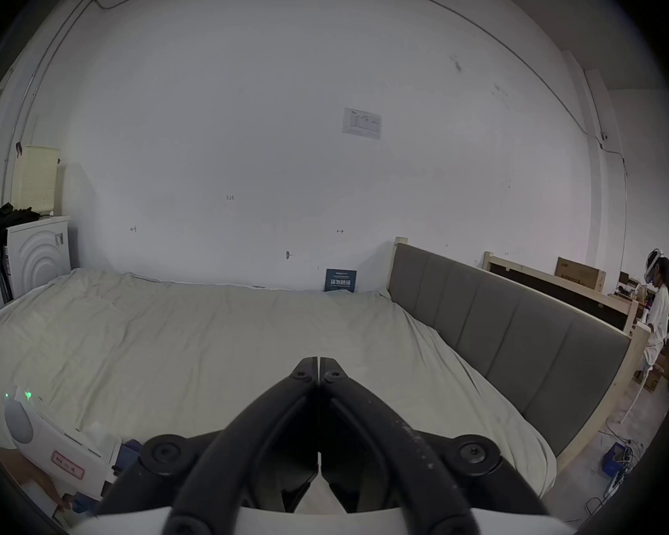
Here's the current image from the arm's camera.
Question: Camera-to-spot at (400, 161) range? Roughly is fine. Write numbers in words.
Answer: Forty-seven inches

Question: In this picture, how far from the camera is the spot at (184, 275)? Roughly is fine. Write numbers in words.
Answer: Forty-three inches

Question: Verify: the spot at (305, 95) has smaller depth from the camera than the spot at (357, 334).
Answer: Nope

Question: Check whether the distance from the camera to the spot at (178, 234) is below 23 inches.
Answer: Nope

Question: The spot at (305, 95) is how far from the spot at (177, 330)? Roughly is fine. Write numbers in words.
Answer: Fifty-one inches

Question: Tell me how far into the scene the spot at (177, 330) sits, measured from the camera. Roughly is fine. Write numbers in words.
Answer: Twenty-three inches

Question: quick q: the spot at (256, 242) under 30 inches from the cam?
Answer: Nope

